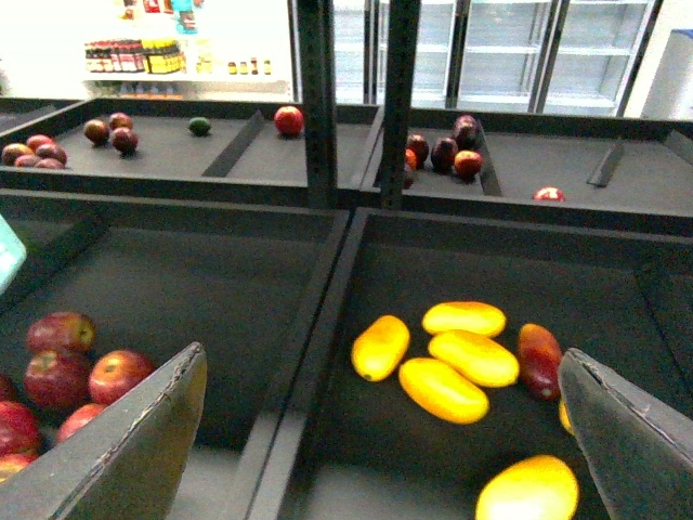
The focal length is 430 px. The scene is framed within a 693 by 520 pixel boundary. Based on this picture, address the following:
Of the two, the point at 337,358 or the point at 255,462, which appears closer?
the point at 255,462

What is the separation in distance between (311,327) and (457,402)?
0.678 feet

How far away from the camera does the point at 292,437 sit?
43.3cm

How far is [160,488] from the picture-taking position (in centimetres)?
8.1

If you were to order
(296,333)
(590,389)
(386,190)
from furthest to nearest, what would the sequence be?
(386,190) > (296,333) > (590,389)

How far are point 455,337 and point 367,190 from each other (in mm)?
408

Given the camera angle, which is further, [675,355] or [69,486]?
[675,355]

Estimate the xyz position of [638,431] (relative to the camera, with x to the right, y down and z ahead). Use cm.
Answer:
(5.2, 3.0, 7.6)

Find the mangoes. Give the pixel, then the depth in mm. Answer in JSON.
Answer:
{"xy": [442, 390], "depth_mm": 521}

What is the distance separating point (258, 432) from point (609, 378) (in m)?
0.40

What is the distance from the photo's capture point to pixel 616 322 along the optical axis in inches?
27.07

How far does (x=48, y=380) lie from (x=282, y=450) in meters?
0.31

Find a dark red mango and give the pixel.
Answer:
[537,358]

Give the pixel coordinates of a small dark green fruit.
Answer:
(198, 127)

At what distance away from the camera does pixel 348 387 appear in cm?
57.8

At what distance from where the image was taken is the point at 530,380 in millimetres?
554

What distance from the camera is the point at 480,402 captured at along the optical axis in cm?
50.9

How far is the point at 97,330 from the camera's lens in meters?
0.68

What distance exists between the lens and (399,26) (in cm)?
69.1

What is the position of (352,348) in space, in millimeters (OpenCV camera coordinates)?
(9, 122, 632)
